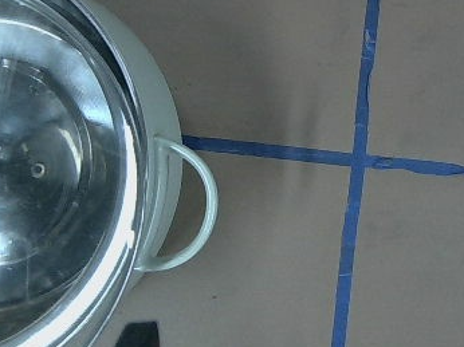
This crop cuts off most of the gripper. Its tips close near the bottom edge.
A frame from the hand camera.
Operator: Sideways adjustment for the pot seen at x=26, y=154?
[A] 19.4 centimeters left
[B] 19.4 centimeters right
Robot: [A]
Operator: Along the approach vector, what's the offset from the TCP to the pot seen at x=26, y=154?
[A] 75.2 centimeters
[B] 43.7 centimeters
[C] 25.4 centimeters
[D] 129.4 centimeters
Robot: [C]
